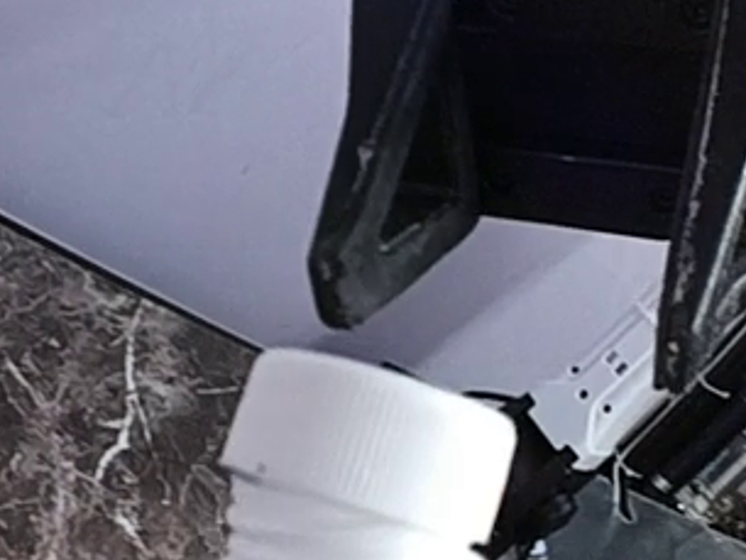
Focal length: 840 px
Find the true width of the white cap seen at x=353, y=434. Somewhere near 1.2 centimetres.
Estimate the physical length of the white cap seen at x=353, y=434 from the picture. Somewhere around 2.5 centimetres.
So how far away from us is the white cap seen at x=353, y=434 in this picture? Its depth is about 6.7 centimetres.
